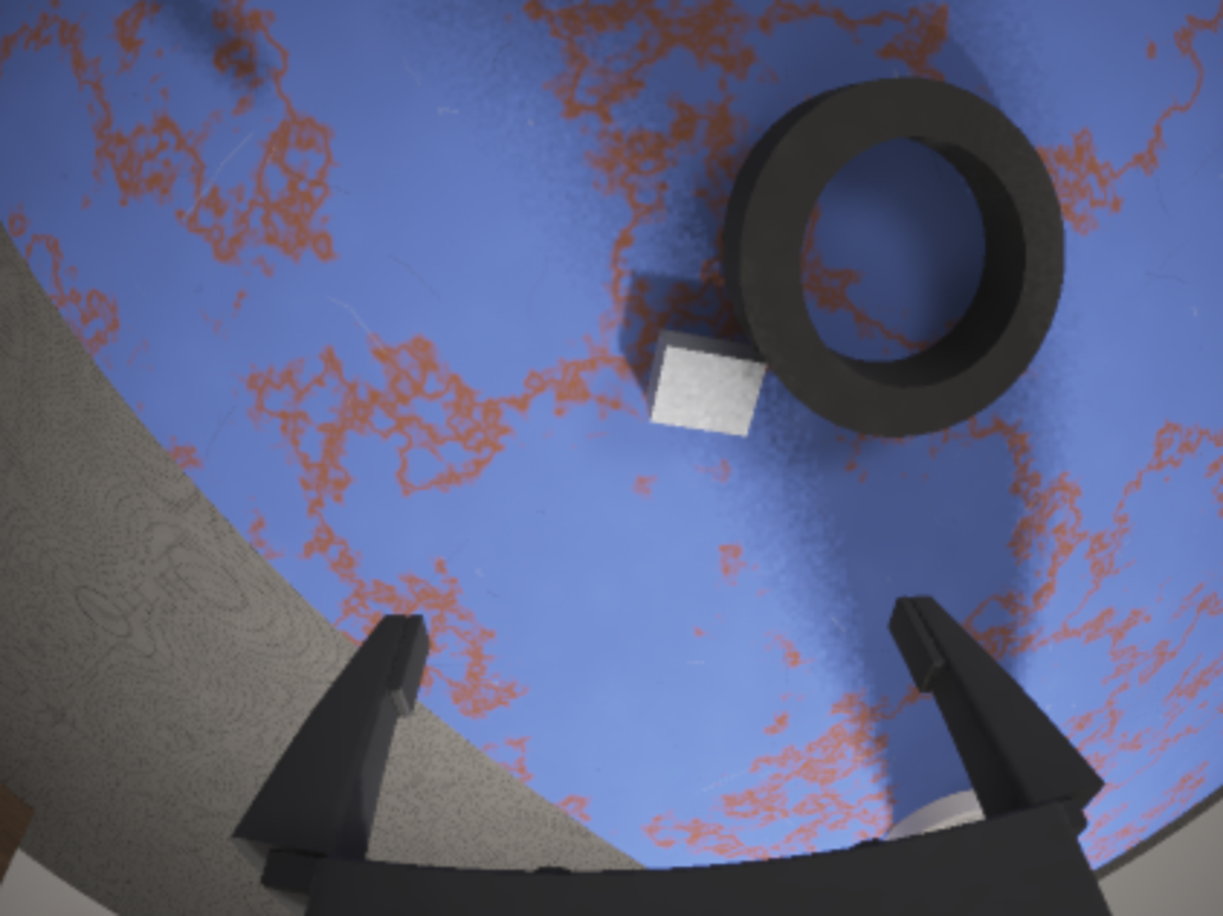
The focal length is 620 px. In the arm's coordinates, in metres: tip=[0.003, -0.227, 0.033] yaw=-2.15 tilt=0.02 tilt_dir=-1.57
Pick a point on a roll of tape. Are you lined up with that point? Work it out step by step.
Roll of tape: pixel (1001, 291)
Spot straight below the gripper: (632, 400)
Offset right in the image: about 0.119 m
Offset up in the image: about 0.047 m
Image right, in the arm's axes = (cos(yaw), sin(yaw)) = (cos(-2.15), sin(-2.15)) = (-0.547, -0.837)
Image up, in the arm's axes = (-sin(yaw), cos(yaw)) = (0.837, -0.547)
Move = offset right * image right + offset up * image up = 0.119 * (-0.547, -0.837) + 0.047 * (0.837, -0.547) = (-0.026, -0.125) m
Target = tip + move = (0.003, -0.227) + (-0.026, -0.125) = (-0.023, -0.352) m
Length of the move = sqrt((-0.026)^2 + (-0.125)^2) = 0.128 m
Lined up (within 0.02 m)? 0.128 >= 0.02, so no
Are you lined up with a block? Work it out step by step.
Block: pixel (705, 384)
Spot straight below the gripper: (632, 400)
Offset right in the image: about 0.020 m
Offset up in the image: about 0.013 m
Image right, in the arm's axes = (cos(yaw), sin(yaw)) = (cos(-2.15), sin(-2.15)) = (-0.547, -0.837)
Image up, in the arm's axes = (-sin(yaw), cos(yaw)) = (0.837, -0.547)
Move = offset right * image right + offset up * image up = 0.020 * (-0.547, -0.837) + 0.013 * (0.837, -0.547) = (0.000, -0.024) m
Target = tip + move = (0.003, -0.227) + (0.000, -0.024) = (0.003, -0.251) m
Length of the move = sqrt(0.000^2 + (-0.024)^2) = 0.024 m
Lined up (within 0.02 m)? 0.024 >= 0.02, so no
